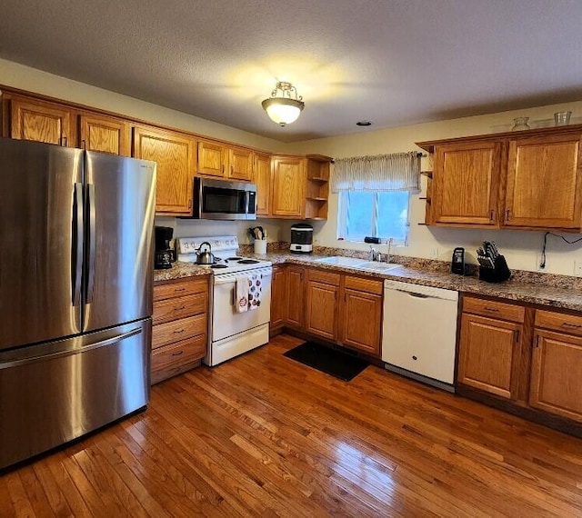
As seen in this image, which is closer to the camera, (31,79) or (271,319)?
(31,79)

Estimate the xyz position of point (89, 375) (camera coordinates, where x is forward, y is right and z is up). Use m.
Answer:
(2.12, -1.23, -0.71)

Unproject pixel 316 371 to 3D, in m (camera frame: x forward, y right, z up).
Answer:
(3.20, 0.23, -1.03)

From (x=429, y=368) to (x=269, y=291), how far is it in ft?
5.59

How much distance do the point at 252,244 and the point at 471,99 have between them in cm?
271

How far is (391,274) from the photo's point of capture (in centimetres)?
316

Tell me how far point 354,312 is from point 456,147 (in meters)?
1.75

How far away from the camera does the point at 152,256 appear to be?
2416 millimetres

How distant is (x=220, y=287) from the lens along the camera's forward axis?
10.3 feet

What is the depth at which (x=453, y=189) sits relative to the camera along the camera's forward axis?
10.1 feet

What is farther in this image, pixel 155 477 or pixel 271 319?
pixel 271 319

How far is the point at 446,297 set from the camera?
280 centimetres

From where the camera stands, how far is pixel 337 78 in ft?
8.17

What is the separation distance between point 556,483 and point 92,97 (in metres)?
4.14

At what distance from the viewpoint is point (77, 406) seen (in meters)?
2.08

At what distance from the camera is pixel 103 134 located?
2.60 m

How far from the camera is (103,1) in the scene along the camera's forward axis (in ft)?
5.49

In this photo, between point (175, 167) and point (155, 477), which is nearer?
point (155, 477)

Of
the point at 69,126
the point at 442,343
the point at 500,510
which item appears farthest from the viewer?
the point at 442,343

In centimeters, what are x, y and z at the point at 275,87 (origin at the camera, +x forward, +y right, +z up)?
(265, -11, 131)

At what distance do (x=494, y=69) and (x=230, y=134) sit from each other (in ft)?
8.93

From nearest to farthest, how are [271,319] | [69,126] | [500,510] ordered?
1. [500,510]
2. [69,126]
3. [271,319]

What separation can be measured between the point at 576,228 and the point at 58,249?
134 inches
